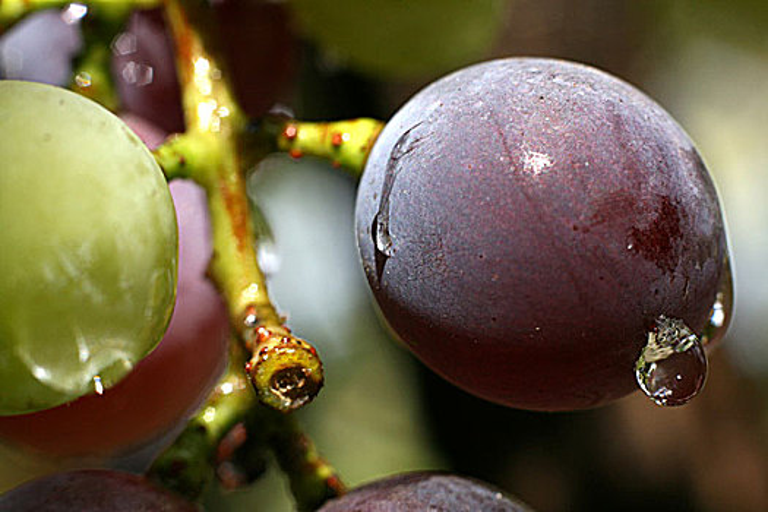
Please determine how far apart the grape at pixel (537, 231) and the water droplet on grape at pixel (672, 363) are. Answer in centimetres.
Best guess: 0.9 centimetres.

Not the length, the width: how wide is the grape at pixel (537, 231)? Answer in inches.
About 0.7 inches.

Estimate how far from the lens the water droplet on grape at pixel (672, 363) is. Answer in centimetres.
7.2 centimetres.

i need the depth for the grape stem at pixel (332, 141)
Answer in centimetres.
Depth: 8.3 centimetres.

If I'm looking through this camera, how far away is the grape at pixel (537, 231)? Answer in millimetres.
72 millimetres.

